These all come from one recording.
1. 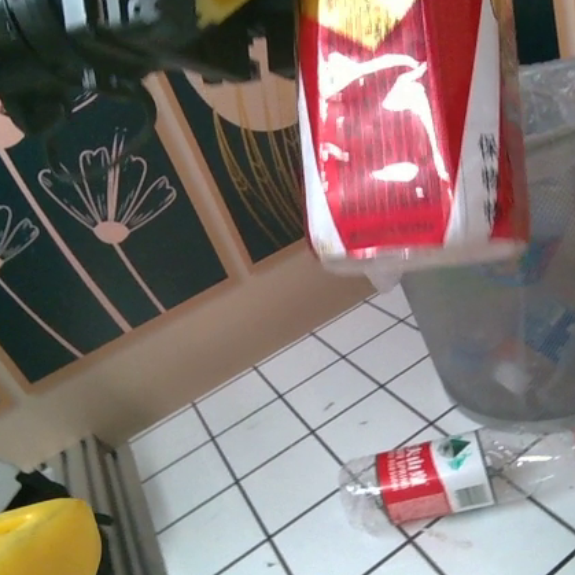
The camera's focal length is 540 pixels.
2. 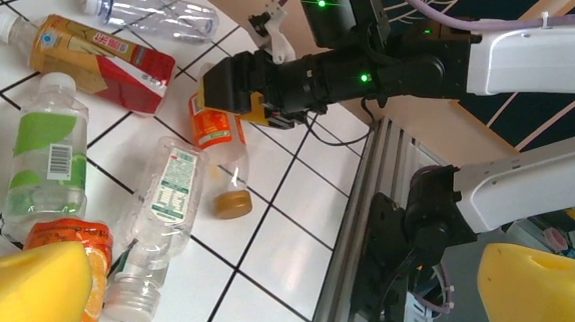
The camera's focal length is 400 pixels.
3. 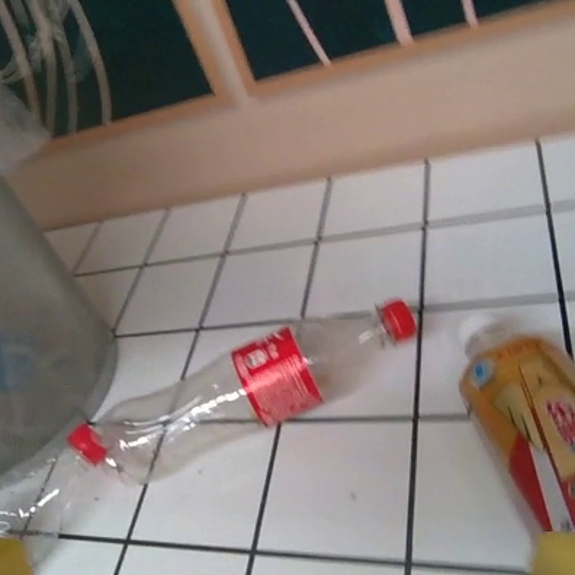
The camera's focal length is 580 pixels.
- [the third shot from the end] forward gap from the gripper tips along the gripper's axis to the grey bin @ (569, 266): 32.4 centimetres
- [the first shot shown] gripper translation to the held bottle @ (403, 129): 1.3 centimetres right / 5.4 centimetres up / 9.1 centimetres forward
